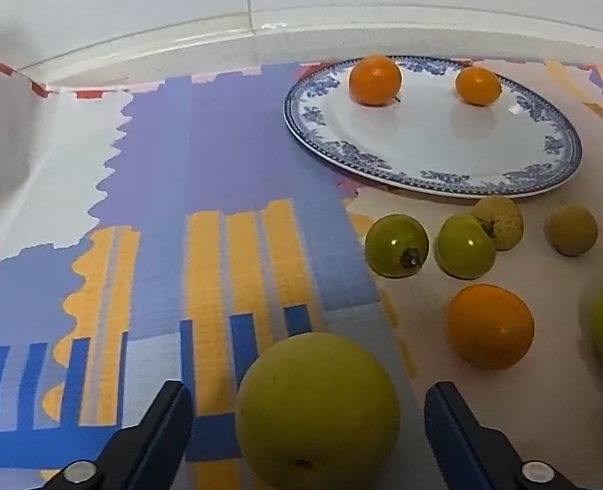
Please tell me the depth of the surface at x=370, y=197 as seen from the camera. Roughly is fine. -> About 234 millimetres
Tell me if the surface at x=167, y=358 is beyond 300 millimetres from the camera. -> No
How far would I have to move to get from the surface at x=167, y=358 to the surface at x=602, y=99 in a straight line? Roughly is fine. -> About 474 millimetres
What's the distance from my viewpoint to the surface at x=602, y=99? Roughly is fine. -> About 359 millimetres
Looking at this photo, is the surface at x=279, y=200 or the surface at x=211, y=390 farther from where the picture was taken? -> The surface at x=279, y=200
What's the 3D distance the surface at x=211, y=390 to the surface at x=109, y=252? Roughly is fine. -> About 105 millimetres
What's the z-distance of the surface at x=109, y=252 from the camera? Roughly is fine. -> About 213 millimetres
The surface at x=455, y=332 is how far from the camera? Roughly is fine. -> About 149 millimetres
